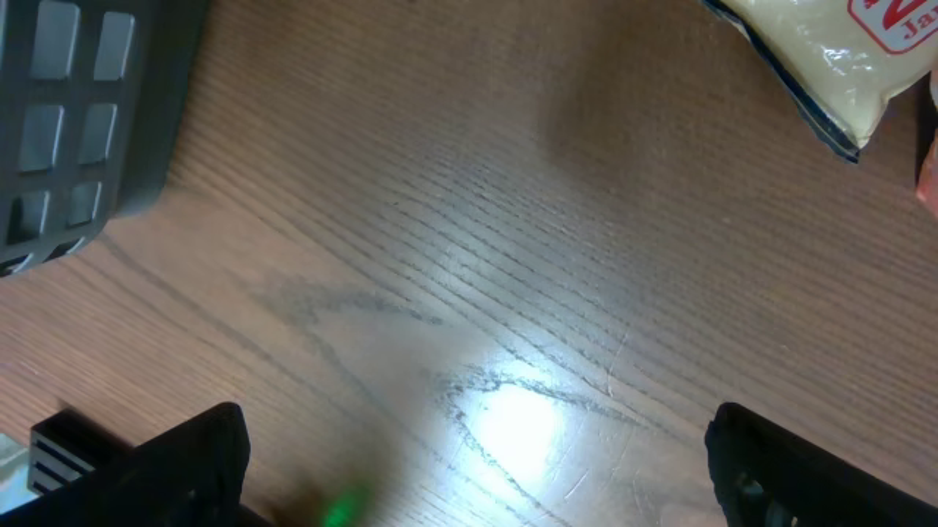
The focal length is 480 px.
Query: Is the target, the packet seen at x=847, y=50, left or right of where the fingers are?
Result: Right.
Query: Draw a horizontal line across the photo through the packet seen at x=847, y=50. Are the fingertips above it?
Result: No.
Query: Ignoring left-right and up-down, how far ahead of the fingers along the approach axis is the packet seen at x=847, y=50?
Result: 7 cm.
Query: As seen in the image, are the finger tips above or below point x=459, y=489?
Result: Above.
